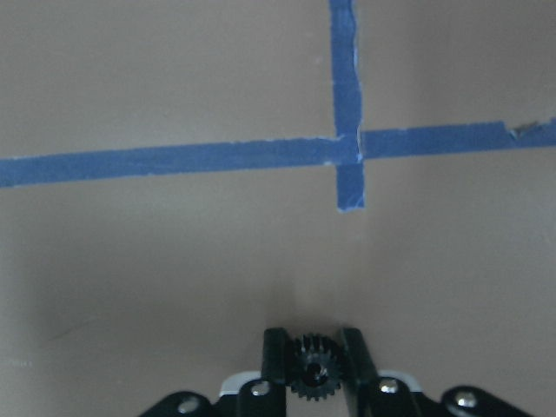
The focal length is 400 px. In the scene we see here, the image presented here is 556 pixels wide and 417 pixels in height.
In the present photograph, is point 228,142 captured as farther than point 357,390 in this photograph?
Yes

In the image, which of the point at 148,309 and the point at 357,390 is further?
the point at 148,309

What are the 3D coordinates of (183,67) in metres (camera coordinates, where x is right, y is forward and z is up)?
(-0.033, 0.138, 0.049)

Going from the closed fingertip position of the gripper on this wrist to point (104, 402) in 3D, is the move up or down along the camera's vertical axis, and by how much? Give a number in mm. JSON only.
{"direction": "down", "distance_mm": 19}

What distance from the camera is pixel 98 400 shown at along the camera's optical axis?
0.16 m

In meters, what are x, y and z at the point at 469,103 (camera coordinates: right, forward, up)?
(0.066, 0.140, 0.037)

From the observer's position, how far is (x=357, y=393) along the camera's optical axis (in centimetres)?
11.1

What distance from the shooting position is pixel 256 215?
14.7 cm

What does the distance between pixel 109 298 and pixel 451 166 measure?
5.32 inches

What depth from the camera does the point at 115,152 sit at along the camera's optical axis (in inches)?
5.64

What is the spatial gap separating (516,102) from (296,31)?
8.0 cm

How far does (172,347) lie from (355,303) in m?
0.07

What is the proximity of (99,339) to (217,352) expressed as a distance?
4.6cm

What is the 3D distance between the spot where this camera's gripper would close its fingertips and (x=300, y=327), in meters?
0.01

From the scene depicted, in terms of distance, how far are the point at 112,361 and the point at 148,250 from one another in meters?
0.05

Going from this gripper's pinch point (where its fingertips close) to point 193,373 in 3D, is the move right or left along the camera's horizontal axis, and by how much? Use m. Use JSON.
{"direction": "left", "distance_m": 0.046}

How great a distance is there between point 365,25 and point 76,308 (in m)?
0.15

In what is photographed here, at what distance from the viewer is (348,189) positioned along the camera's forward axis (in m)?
0.14

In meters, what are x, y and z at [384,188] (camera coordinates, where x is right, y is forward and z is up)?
(0.037, 0.145, 0.008)

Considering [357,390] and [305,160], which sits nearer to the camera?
[357,390]

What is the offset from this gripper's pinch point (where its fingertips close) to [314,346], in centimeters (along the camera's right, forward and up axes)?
(-0.1, -1.8, 0.9)

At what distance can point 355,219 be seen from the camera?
147mm

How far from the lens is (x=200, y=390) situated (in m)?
0.16

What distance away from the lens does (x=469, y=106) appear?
0.14 m

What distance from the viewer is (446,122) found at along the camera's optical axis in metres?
0.14
